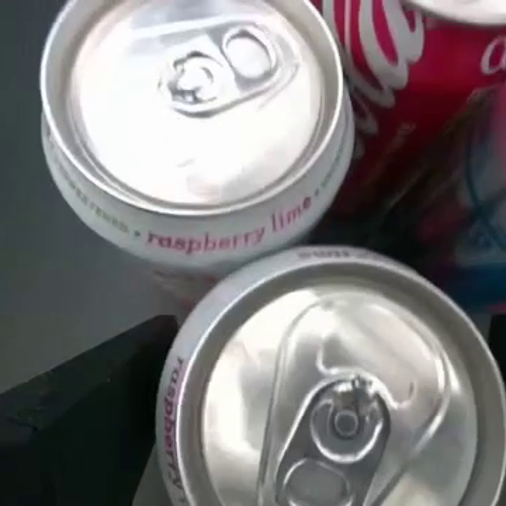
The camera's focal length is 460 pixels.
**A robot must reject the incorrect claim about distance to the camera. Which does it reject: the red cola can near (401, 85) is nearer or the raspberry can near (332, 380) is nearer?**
the red cola can is nearer

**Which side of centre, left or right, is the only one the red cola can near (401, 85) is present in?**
right

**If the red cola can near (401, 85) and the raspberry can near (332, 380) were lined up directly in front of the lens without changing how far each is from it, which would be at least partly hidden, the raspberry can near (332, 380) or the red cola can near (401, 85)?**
the red cola can

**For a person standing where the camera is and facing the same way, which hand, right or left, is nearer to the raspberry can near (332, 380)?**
right

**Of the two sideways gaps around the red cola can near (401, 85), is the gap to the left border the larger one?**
yes

